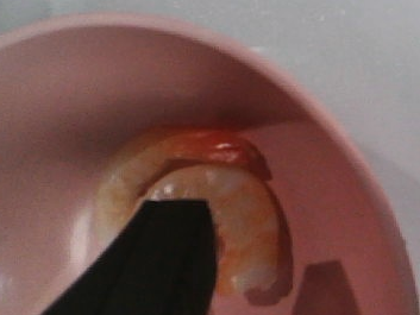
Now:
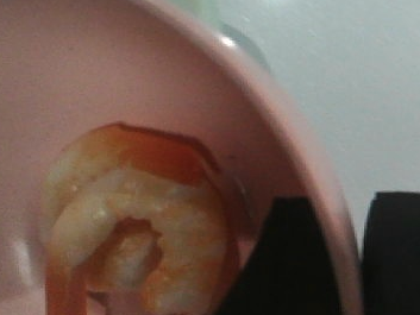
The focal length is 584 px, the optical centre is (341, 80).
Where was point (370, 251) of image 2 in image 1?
on the gripper
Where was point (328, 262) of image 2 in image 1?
on the gripper
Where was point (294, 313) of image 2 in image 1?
on the gripper
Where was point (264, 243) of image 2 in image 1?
on the gripper
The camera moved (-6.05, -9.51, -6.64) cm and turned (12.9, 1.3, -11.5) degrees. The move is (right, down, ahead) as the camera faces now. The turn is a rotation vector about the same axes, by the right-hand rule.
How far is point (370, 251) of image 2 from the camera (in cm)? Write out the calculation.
In image 1: it moves with the camera, so can't triangulate
Estimated depth ≈ 9.4 cm
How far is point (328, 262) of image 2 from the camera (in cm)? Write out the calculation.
In image 1: it moves with the camera, so can't triangulate
Estimated depth ≈ 9.1 cm
